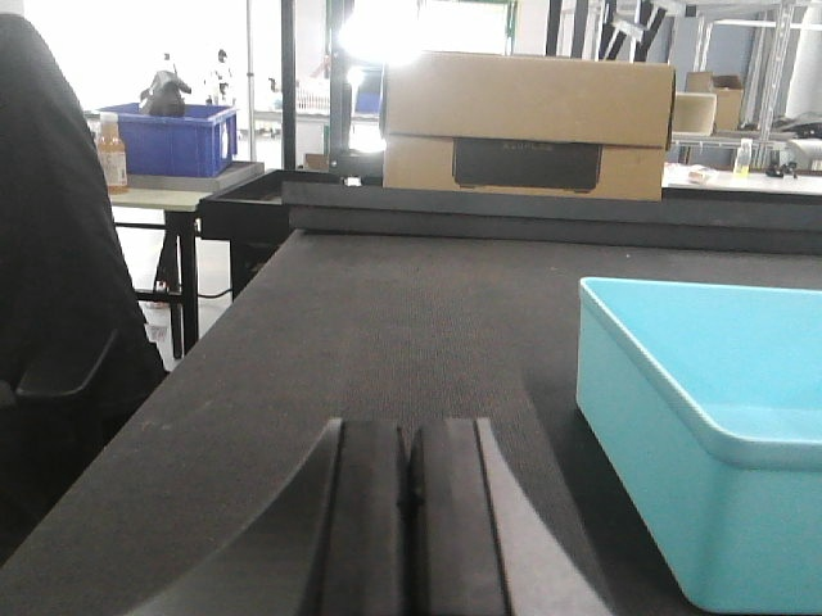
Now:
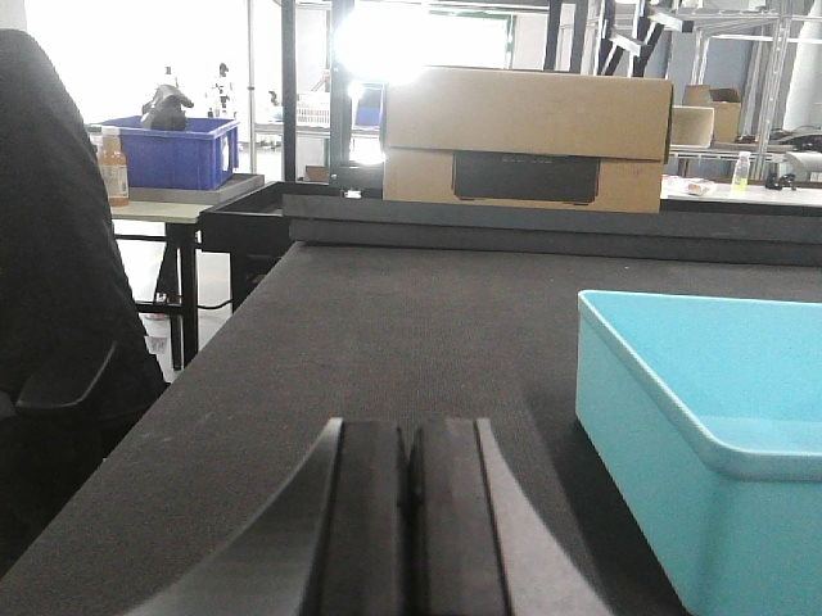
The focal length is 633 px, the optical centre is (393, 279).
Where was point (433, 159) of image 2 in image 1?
[433, 146]
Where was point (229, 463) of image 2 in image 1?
[229, 451]
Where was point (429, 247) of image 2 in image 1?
[429, 234]
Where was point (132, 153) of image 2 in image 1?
[131, 140]
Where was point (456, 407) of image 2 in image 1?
[456, 395]
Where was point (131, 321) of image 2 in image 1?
[131, 309]
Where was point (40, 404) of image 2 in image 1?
[40, 393]
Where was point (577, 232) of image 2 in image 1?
[578, 220]
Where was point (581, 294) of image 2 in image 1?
[582, 282]
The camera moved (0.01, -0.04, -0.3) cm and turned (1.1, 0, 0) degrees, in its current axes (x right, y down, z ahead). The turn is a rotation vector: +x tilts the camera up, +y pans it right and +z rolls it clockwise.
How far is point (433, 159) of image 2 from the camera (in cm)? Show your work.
Same point in image 1: (433, 146)
Lens distortion: small
Corrected for the turn = (433, 146) rotated by (-1.1, 0, 0) degrees = (433, 159)
Disparity in x = 433 − 433 = 0 px, too small to triangulate
Estimated depth ≈ 103.9 cm
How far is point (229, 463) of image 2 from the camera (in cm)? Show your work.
Same point in image 1: (229, 451)
Lens distortion: small
Corrected for the turn = (229, 451) rotated by (-1.1, 0, 0) degrees = (228, 464)
Disparity in x = 228 − 229 = -1 px, too small to triangulate
Estimated depth ≈ 43.1 cm
